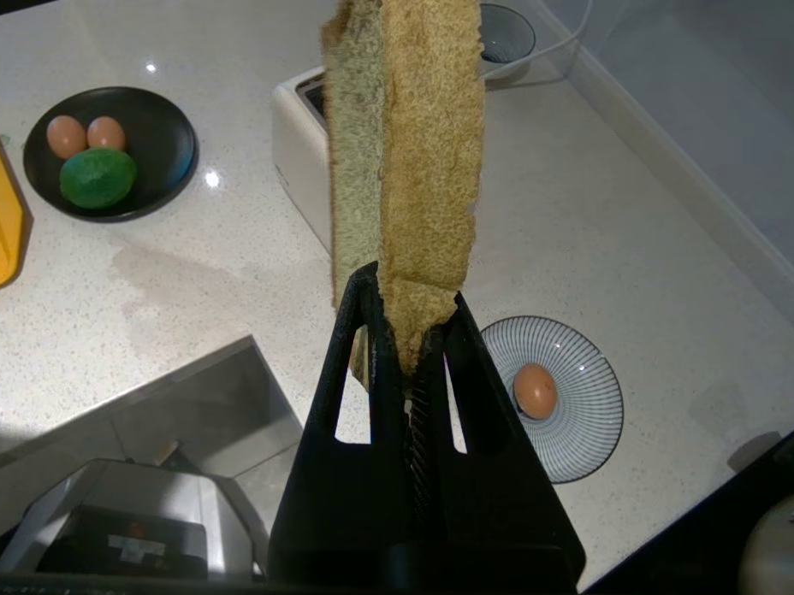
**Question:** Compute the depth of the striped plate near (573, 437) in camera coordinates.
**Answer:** 23in

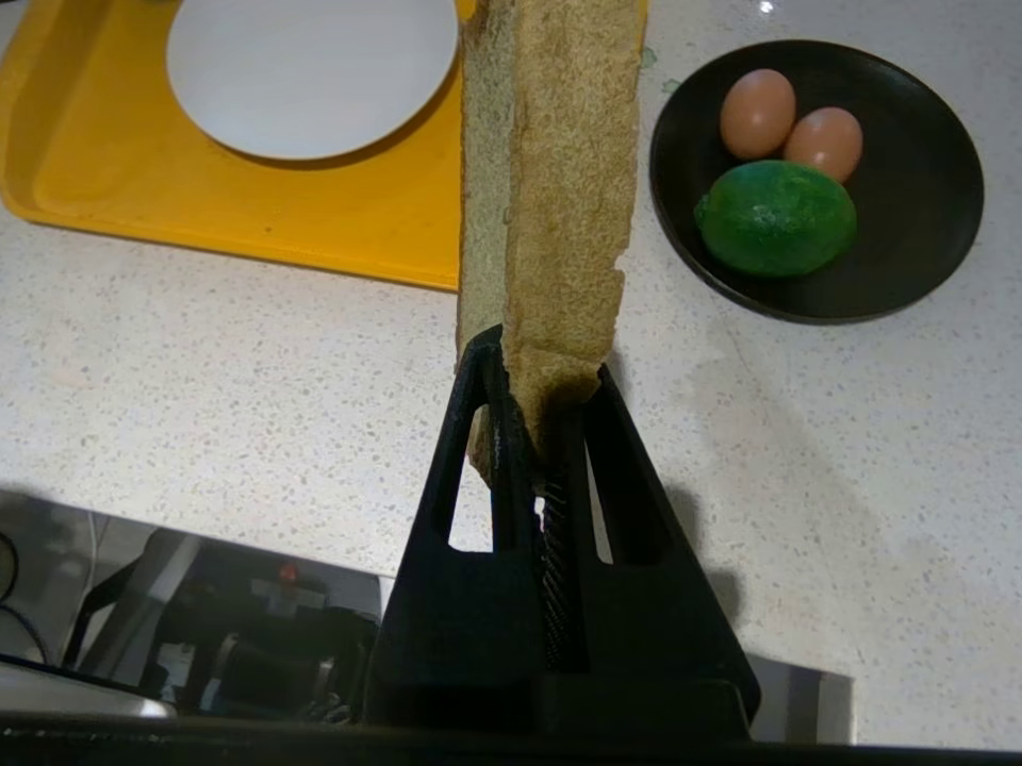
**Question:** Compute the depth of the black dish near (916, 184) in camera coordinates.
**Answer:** 17in

